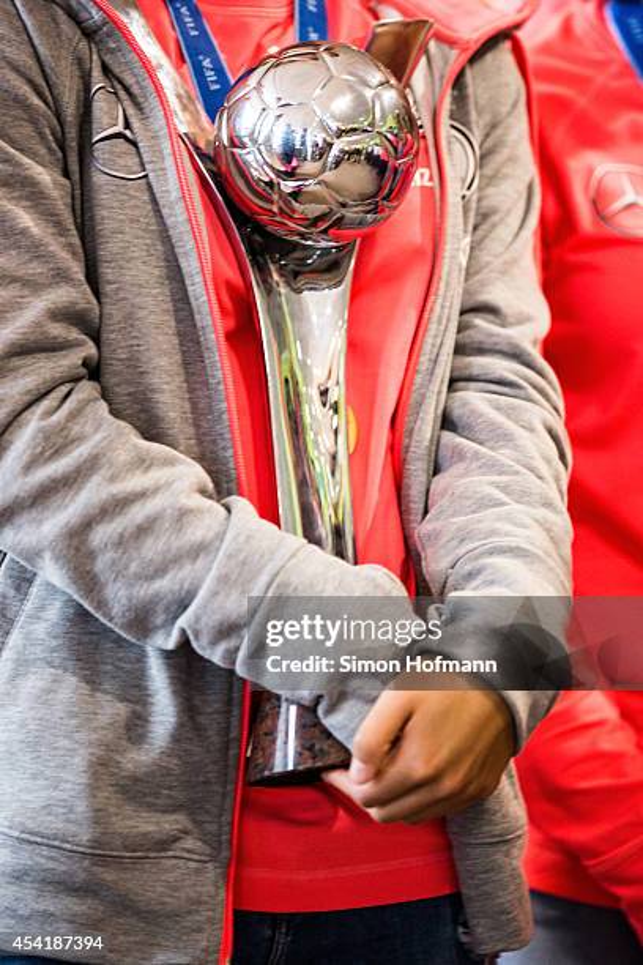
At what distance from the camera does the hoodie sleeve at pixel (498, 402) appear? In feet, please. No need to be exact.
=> 4 ft
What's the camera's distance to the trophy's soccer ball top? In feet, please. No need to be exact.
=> 4 ft
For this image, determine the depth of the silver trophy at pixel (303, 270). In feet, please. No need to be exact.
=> 4 ft
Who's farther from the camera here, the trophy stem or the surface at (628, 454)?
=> the surface at (628, 454)
